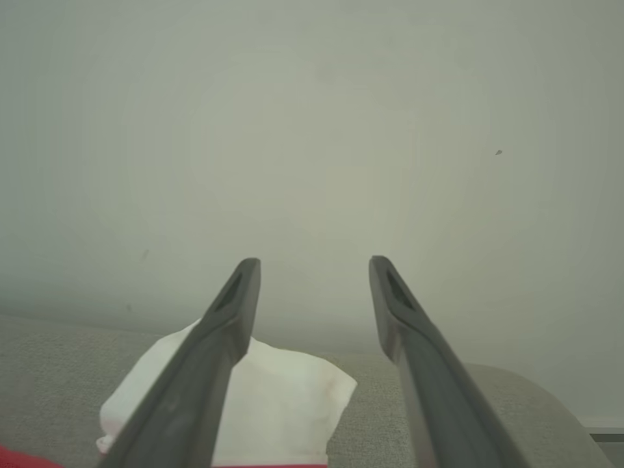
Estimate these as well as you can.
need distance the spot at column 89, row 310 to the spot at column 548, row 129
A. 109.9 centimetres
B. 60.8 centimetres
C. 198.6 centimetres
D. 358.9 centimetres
B. 60.8 centimetres
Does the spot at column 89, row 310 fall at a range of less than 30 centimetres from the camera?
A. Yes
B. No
B. No
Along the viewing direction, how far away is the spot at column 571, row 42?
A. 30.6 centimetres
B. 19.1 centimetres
A. 30.6 centimetres
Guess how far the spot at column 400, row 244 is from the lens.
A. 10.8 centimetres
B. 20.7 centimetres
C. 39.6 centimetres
C. 39.6 centimetres
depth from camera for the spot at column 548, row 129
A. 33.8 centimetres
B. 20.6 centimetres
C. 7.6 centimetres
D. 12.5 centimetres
A. 33.8 centimetres
